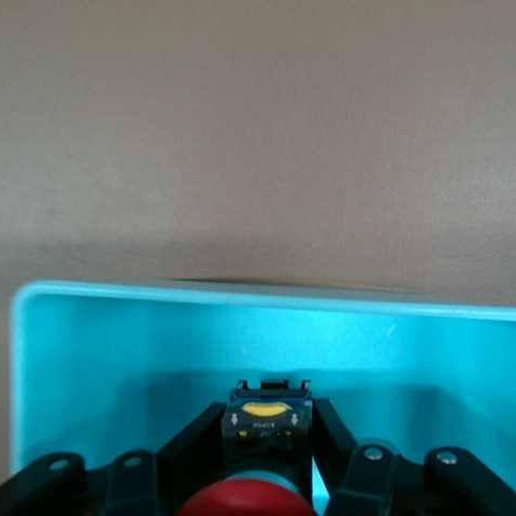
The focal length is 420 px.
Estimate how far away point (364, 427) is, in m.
0.182
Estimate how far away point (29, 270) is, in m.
0.183
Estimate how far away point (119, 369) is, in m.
0.162
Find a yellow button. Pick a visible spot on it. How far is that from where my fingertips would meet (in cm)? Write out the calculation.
Where the fingertips would meet: at (271, 420), depth ≈ 16.4 cm
Yellow button: at (271, 409), depth ≈ 12.9 cm
Ahead = object depth − fingertip depth = 12.9 − 16.4 = -3.5 cm
Right of the fingertips ≈ 0.2 cm
Down from the fingertips ≈ -1.7 cm
Straight-line distance = √(ahead² + right² + down²) = √((-3.5)² + 0.2² + (-1.7)²) = 3.9 cm
